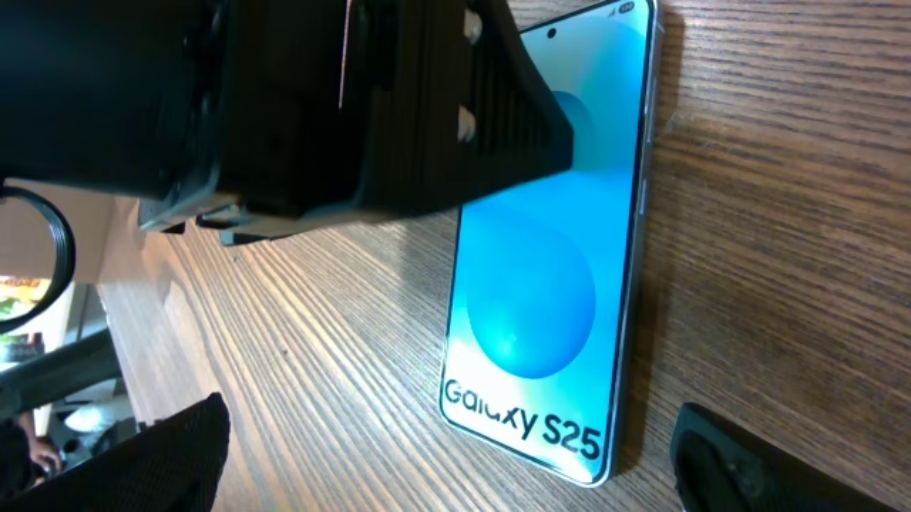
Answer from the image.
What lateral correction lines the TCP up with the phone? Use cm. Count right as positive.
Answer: +3.1
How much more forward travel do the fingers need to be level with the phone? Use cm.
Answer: 6.4
